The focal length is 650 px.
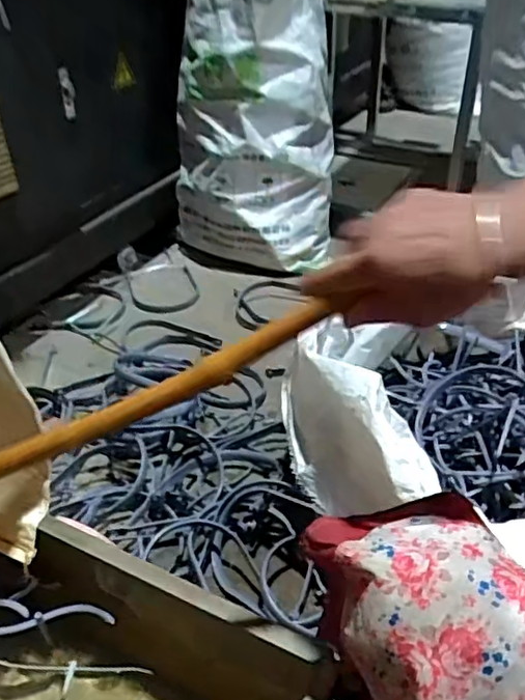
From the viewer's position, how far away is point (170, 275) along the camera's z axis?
5.917 feet

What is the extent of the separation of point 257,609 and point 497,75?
1092mm

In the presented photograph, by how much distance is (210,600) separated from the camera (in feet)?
2.024

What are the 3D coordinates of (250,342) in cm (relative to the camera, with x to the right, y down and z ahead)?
(-0.8, -0.2, 44.5)

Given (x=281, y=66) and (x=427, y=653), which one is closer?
(x=427, y=653)

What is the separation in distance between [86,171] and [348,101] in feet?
4.754

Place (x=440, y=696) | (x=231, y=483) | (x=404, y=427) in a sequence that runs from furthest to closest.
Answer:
(x=231, y=483), (x=404, y=427), (x=440, y=696)

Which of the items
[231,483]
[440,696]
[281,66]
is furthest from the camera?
[281,66]

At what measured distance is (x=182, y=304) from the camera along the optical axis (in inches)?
68.01

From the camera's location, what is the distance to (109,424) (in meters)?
0.468

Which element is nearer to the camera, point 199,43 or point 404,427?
point 404,427

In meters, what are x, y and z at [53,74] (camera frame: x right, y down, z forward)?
(-0.418, -0.538, 1.441)

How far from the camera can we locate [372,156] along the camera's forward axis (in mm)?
2384

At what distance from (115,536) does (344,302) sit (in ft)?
2.247

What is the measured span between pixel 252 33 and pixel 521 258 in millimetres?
1292

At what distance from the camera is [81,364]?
1.468m

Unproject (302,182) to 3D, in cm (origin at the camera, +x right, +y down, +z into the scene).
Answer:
(10.2, -40.4, 171.7)

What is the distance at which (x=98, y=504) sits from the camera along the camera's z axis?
3.367 feet

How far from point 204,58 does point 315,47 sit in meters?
0.254

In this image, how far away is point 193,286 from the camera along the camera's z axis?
5.785ft

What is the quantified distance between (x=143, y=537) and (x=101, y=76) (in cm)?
105.3

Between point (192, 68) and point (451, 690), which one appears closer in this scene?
point (451, 690)

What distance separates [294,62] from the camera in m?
1.584
